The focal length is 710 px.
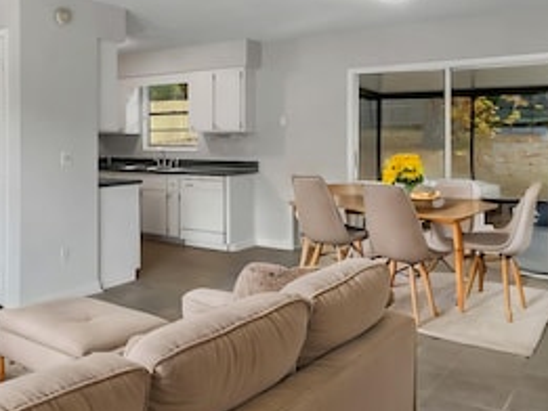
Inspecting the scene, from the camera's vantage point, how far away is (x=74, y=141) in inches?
216

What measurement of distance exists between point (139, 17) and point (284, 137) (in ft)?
7.99

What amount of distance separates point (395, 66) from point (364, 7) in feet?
3.66

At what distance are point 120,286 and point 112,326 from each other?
2874 millimetres

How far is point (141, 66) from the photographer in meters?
9.20

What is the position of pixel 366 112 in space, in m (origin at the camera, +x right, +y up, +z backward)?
(0.93, 0.97, -8.19)

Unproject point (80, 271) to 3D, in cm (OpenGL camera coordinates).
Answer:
(-157, -53, -556)

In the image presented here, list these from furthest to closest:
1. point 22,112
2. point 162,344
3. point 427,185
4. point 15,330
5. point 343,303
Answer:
point 427,185 → point 22,112 → point 15,330 → point 343,303 → point 162,344

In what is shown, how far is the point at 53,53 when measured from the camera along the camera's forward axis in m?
5.29

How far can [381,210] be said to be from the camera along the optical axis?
16.9 ft

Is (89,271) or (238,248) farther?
(238,248)

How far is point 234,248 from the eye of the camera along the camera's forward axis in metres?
8.20

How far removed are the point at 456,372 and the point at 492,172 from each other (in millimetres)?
4994

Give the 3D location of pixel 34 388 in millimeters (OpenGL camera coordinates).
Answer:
(-389, -299, -1084)

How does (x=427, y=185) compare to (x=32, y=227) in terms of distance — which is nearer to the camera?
(x=32, y=227)

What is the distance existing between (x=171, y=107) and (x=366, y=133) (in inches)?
98.8

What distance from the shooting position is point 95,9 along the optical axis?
576 cm

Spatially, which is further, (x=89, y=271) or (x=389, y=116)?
(x=389, y=116)

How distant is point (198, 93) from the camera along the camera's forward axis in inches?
340

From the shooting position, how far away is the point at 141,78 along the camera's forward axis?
923 centimetres

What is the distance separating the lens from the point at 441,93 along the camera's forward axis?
805cm

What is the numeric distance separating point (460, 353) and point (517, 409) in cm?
90

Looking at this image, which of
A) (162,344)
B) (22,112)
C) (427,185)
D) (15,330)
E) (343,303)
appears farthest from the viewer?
(427,185)
